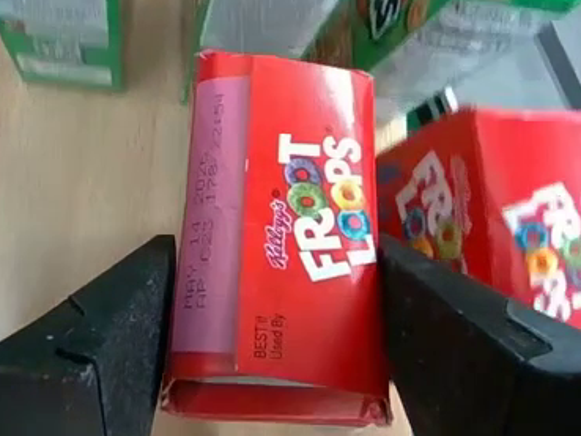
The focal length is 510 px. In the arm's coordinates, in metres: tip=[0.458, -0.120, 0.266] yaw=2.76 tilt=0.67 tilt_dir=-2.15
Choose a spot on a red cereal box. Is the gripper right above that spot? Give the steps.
Red cereal box: pixel (281, 235)
Spot straight below the gripper: (282, 261)
Offset right in the image: about -0.005 m
Offset up in the image: about 0.002 m
Image right, in the arm's axes = (cos(yaw), sin(yaw)) = (cos(2.76), sin(2.76)) = (-0.928, 0.372)
Image up, in the arm's axes = (-sin(yaw), cos(yaw)) = (-0.372, -0.928)
Move = offset right * image right + offset up * image up = -0.005 * (-0.928, 0.372) + 0.002 * (-0.372, -0.928) = (0.004, -0.004) m
Target = tip + move = (0.458, -0.120) + (0.004, -0.004) = (0.462, -0.124) m
Distance to move = sqrt(0.004^2 + (-0.004)^2) = 0.006 m
Lined up (within 0.02 m)? 0.006 < 0.02, so yes
